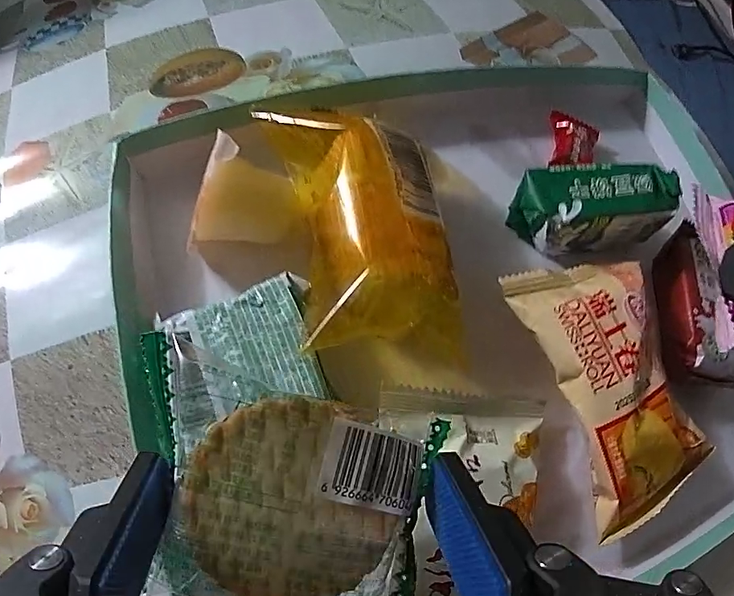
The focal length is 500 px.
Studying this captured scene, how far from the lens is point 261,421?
102 mm

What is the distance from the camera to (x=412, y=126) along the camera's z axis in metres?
0.225

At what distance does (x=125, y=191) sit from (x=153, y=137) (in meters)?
0.026

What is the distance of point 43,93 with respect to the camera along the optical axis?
0.227 m

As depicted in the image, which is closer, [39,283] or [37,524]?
[37,524]

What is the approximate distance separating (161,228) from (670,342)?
0.227m

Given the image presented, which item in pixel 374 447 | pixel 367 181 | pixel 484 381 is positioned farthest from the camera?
pixel 484 381

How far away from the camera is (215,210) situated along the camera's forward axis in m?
0.165

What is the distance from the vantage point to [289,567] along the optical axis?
0.094m

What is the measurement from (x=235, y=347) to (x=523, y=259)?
12.8 centimetres

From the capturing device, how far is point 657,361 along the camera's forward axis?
162mm

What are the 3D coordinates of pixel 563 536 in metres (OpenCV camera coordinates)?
(0.080, 0.090, 0.167)

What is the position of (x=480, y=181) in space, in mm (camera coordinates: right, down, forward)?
(53, -54, 221)

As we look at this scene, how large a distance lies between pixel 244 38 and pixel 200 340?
0.619 feet

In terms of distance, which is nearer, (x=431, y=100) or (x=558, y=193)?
(x=558, y=193)

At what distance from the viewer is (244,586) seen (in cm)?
9.1

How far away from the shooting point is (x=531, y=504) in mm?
154

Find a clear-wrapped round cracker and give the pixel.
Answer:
(273, 515)
